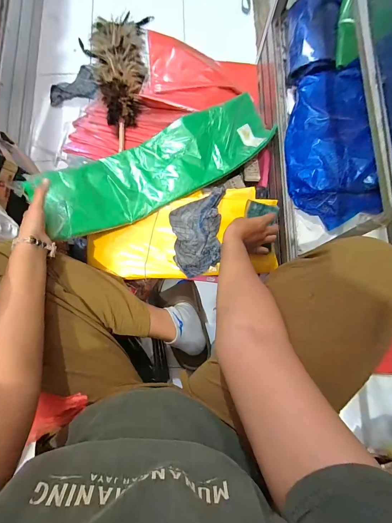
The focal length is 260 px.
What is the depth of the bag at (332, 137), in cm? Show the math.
Endpoints: (315, 72), (339, 226)
True size ≈ 33.5 cm
Size in pixels = √((339 − 315)² + (226 − 72)²) = 156 px
Depth = focal length × true size ÷ size in pixels = 260 × 33.5 ÷ 156 = 55.8 cm
